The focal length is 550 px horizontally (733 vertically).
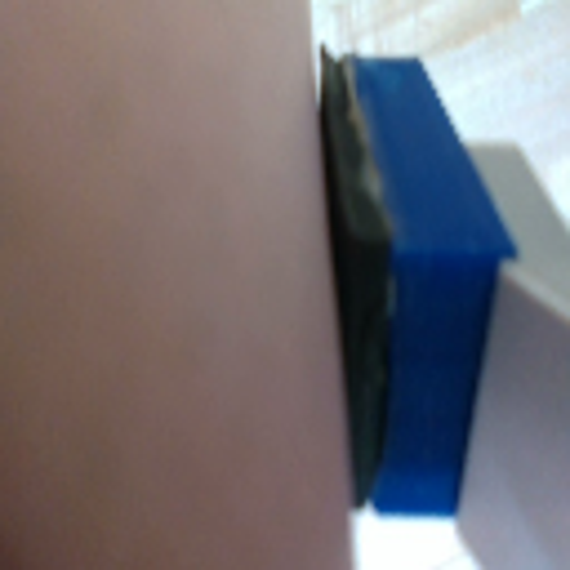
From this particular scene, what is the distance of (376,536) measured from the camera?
0.425 meters

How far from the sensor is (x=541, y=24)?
0.986ft

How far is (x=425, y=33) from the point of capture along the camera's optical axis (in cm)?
29.1

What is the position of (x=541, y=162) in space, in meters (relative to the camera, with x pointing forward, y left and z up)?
(0.332, -0.153, 0.054)

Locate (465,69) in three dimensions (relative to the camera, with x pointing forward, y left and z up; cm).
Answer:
(30.2, -9.8, 8.8)

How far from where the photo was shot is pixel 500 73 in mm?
307

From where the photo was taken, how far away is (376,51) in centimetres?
28.9

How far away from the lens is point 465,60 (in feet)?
0.985

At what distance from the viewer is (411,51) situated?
0.293 metres

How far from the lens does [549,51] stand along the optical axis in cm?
30.7

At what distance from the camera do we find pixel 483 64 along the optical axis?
30.3 cm

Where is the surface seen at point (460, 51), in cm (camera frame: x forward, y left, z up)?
(29.8, -9.4, 9.4)
